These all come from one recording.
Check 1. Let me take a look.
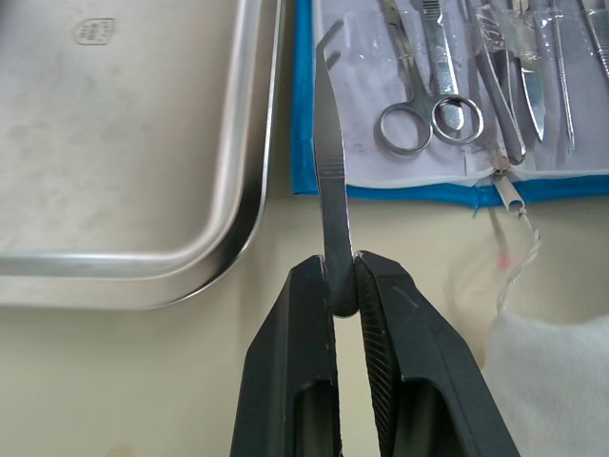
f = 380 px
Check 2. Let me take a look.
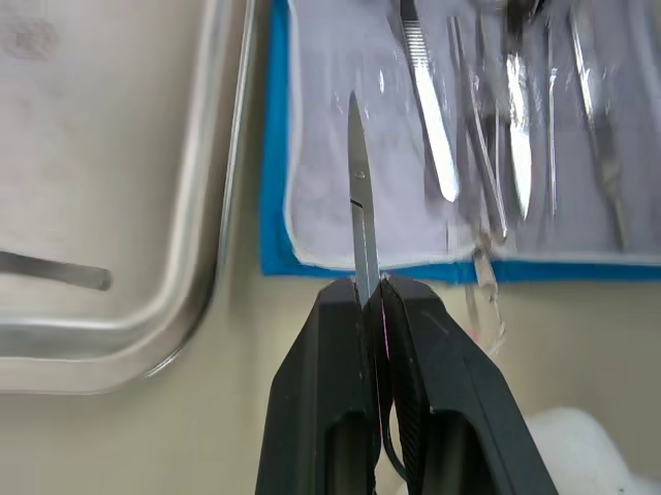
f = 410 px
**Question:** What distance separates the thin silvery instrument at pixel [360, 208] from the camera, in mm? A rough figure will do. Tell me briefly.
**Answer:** Around 113 mm.

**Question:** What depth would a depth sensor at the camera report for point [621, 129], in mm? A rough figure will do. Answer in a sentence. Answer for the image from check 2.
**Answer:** It's roughly 190 mm from the lens.

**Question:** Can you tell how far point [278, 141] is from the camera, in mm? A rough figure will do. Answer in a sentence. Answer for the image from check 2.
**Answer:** I'd estimate 176 mm.

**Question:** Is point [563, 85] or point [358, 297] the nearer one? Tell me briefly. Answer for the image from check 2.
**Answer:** Looks like point [358, 297].

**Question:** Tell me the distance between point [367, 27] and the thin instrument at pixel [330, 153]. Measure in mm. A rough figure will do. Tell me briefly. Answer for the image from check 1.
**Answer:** Close to 131 mm.

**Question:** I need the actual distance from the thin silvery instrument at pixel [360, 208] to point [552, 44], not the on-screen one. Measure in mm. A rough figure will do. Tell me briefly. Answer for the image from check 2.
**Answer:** Approximately 160 mm.

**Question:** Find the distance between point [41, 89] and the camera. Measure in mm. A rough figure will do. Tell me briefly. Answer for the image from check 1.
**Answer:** Depth: 227 mm.

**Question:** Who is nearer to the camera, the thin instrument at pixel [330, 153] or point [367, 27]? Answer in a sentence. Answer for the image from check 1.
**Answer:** I'd say the thin instrument at pixel [330, 153].

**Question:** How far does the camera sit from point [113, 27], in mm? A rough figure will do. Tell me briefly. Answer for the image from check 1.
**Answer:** 236 mm, roughly.

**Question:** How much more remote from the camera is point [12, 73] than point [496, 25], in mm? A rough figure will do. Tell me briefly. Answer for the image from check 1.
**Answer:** Around 39 mm, I think.

